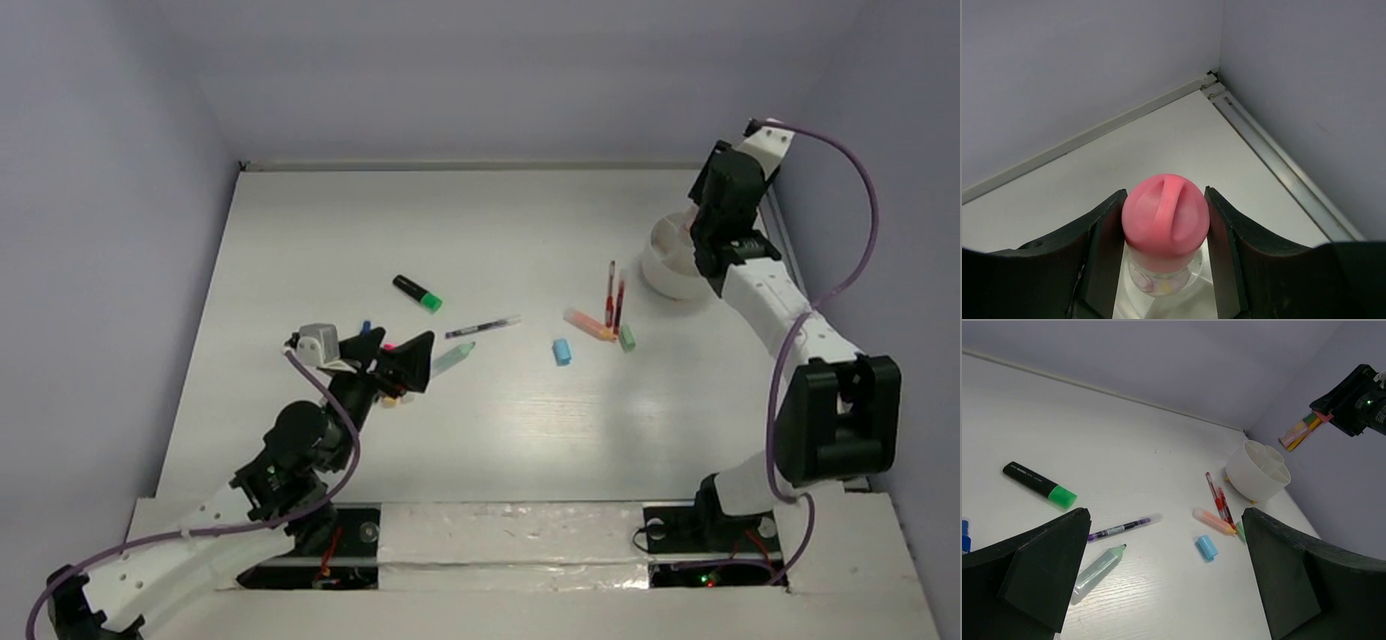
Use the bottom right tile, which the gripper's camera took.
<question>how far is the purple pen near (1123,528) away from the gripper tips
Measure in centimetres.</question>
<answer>Approximately 26 cm.</answer>
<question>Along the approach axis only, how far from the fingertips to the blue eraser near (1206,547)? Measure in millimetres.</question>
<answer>120 mm forward.</answer>
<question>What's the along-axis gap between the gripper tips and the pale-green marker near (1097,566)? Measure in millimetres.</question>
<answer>49 mm from the fingertips.</answer>
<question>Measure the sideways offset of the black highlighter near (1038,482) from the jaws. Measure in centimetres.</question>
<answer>19 cm to the left, roughly.</answer>
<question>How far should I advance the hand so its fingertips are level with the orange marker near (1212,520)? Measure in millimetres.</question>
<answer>Still 188 mm.</answer>
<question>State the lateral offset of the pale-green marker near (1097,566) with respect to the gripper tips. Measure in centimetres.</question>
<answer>10 cm to the left to line up with the pale-green marker near (1097,566).</answer>
